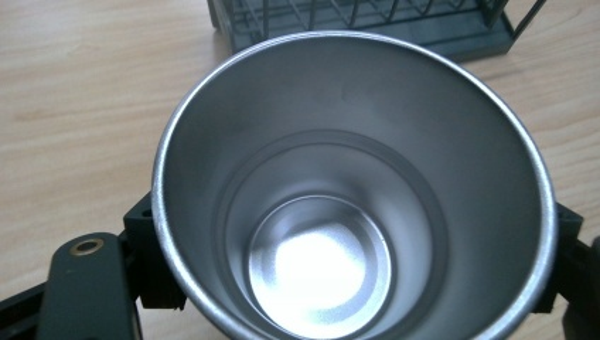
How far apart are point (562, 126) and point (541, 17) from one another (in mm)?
144

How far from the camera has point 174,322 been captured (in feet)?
0.46

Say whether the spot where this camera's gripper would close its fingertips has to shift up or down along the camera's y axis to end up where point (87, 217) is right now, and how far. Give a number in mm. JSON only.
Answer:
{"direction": "down", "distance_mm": 19}

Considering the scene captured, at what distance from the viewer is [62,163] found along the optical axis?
17.9cm

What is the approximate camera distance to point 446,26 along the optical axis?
0.777 ft

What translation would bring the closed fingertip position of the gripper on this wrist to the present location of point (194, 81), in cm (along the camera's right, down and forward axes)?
(-8.5, -7.0, 10.7)

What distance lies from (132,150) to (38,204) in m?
0.05

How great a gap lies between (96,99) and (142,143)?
0.172ft

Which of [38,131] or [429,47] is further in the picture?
[429,47]

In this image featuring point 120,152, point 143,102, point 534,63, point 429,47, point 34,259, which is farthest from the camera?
point 534,63

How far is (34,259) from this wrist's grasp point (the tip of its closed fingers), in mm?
151

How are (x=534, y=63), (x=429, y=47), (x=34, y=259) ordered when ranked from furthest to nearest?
1. (x=534, y=63)
2. (x=429, y=47)
3. (x=34, y=259)

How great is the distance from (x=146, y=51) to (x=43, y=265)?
0.16 metres

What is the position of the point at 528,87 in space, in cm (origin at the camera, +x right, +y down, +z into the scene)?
(18.2, -6.5, 24.0)

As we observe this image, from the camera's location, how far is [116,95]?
0.21 meters

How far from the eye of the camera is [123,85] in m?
0.21

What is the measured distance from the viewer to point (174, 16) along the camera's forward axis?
0.845 feet

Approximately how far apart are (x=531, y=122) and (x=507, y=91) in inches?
1.24

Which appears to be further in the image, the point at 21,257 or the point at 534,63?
the point at 534,63

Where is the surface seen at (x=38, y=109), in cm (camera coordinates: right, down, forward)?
(-16.9, -3.9, 19.8)

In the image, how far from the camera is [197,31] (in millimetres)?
248

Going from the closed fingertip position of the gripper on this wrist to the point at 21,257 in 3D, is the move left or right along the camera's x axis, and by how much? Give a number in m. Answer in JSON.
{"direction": "left", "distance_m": 0.147}

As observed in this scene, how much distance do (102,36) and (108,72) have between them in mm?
45

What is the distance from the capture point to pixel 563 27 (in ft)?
0.94

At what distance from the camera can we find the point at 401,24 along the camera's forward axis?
0.23 metres

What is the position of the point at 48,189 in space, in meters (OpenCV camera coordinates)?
(-0.140, 0.011, 0.170)

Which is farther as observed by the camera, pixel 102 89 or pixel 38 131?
pixel 102 89
